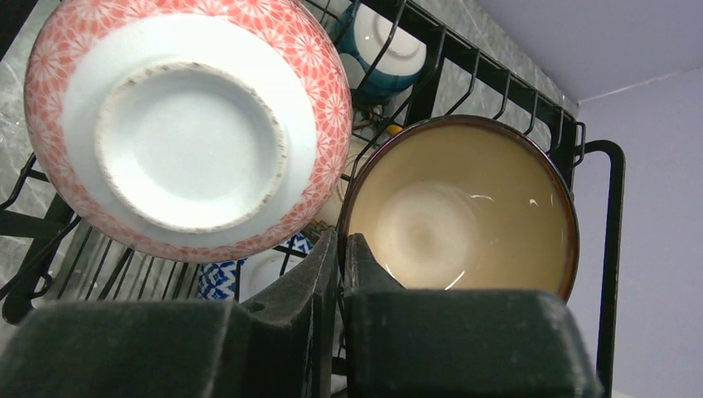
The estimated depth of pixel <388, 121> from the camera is 446 millimeters.
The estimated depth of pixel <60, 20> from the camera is 93 millimeters.
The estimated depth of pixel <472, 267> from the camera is 173 millimeters.
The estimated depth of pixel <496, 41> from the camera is 593 millimeters.
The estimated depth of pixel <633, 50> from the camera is 574 millimeters.
